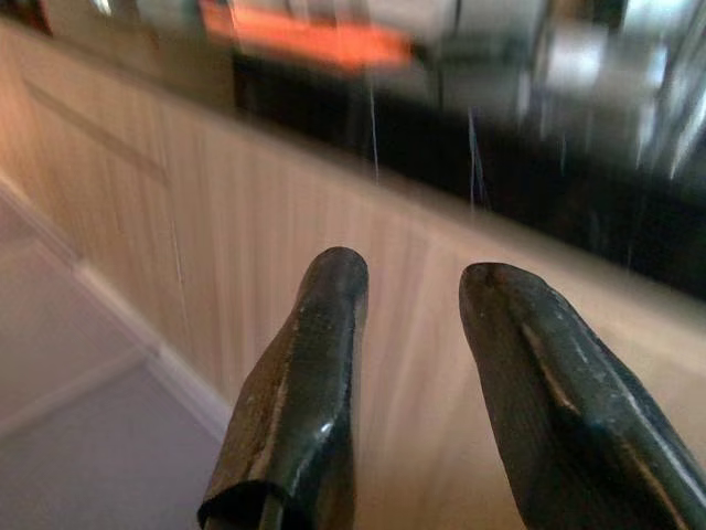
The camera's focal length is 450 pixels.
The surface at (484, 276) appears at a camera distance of 4in.
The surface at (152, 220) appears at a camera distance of 36in.
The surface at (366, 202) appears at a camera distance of 19in.
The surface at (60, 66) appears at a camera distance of 39in.
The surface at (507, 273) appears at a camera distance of 3in.
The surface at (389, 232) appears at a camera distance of 19in.
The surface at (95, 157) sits 40in from the camera.
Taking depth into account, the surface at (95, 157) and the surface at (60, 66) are 8in apart.
